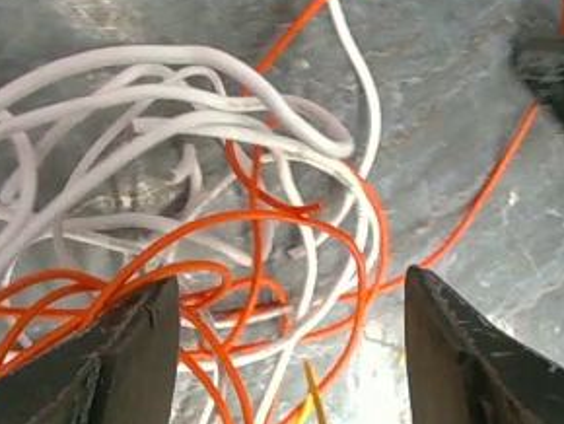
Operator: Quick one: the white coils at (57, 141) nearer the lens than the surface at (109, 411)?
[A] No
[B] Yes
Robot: A
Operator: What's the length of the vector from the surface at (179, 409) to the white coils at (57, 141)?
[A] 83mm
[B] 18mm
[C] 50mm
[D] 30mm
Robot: A
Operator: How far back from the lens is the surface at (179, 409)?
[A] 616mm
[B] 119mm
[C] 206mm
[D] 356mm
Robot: C
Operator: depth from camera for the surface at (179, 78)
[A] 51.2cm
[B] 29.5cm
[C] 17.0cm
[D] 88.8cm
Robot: C
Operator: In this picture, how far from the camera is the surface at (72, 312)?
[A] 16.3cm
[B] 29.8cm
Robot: A
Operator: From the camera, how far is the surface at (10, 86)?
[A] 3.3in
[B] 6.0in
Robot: B
